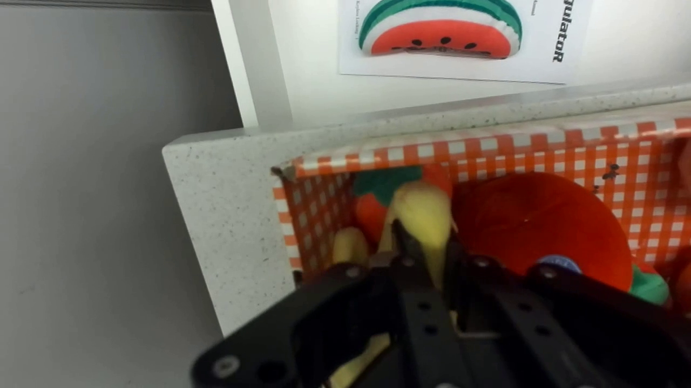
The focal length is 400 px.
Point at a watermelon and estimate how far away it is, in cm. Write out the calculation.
Pixel: (459, 26)
Edge pixels: (360, 29), (521, 29)
Apparent size = 521 - 360 = 161 px
Physical size ≈ 13.1 cm
Distance = focal length · physical size / apparent size = 400 · 13.1 / 161 = 32.5 cm
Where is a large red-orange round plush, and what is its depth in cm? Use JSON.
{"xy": [529, 217], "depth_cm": 18.1}
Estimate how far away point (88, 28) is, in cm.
31.0
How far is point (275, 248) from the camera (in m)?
0.285
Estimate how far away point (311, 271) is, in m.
0.173
